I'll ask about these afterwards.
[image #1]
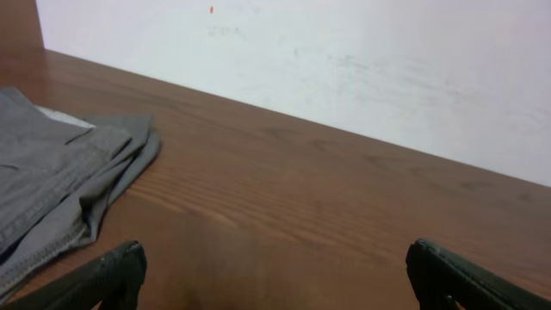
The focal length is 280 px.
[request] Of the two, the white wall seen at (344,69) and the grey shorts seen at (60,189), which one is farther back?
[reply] Probably the white wall.
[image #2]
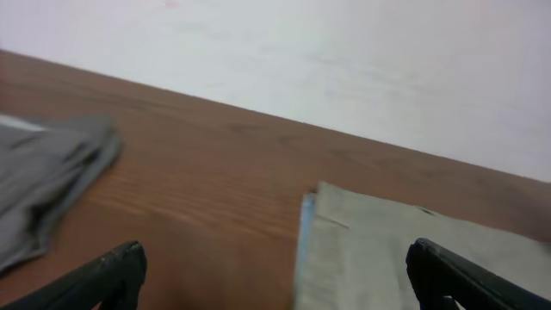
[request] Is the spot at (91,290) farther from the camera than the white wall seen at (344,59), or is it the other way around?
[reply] It would be the white wall seen at (344,59).
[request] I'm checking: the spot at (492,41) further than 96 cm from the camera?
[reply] No.
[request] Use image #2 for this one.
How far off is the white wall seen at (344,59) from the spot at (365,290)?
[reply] 42.8 cm
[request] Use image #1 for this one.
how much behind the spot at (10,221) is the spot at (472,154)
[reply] It's 39.1 cm deeper.
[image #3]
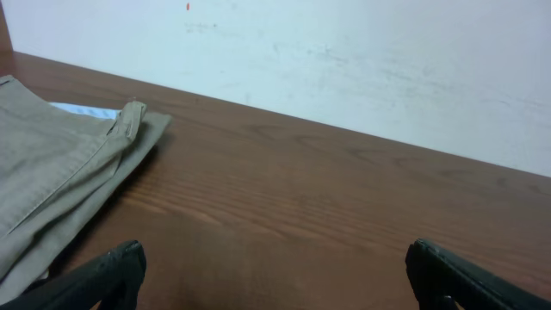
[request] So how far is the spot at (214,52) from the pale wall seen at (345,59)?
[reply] The distance is about 26.8 cm.
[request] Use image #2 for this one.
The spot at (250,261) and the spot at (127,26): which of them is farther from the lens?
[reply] Farther: the spot at (127,26)
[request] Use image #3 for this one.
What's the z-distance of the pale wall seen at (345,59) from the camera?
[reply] 56.5 cm, roughly.
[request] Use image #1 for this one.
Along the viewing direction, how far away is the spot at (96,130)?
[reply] Somewhere near 34.8 cm.
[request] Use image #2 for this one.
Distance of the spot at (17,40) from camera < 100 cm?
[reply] Yes.
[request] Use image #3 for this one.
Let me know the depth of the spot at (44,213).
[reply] 22.0 cm or so.
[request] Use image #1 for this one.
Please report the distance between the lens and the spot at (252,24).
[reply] About 53.5 cm from the camera.
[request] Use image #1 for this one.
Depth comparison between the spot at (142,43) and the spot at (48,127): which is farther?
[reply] The spot at (142,43), by depth.
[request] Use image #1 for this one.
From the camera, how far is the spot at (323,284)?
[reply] 28.6 cm or so.
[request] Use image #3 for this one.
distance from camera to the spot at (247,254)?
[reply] I'd estimate 29.5 cm.
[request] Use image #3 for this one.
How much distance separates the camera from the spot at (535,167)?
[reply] That's 66.9 cm.
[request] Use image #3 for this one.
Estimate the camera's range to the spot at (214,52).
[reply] Depth: 56.8 cm.
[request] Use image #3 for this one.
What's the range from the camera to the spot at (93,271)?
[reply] I'd estimate 7.0 cm.
